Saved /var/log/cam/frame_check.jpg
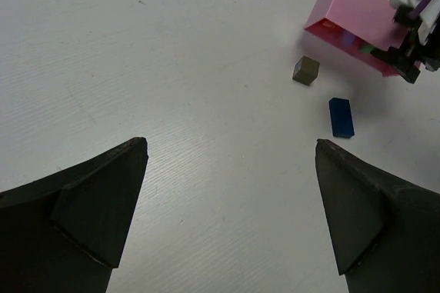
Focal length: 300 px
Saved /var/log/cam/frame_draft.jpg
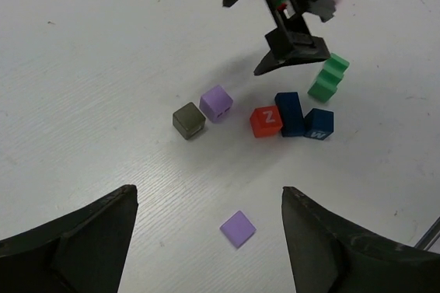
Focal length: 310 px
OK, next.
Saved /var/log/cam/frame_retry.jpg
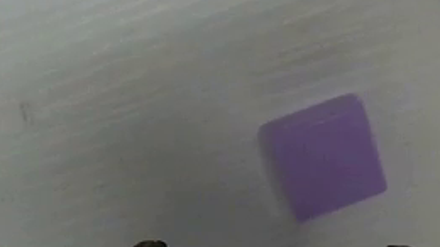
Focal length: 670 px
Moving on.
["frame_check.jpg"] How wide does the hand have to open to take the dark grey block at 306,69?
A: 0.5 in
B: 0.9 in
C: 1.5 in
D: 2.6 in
C
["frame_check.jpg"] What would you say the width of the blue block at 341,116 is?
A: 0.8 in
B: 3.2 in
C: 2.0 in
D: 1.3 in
D
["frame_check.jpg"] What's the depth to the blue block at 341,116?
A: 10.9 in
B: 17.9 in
B
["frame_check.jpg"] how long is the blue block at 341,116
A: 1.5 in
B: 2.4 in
B
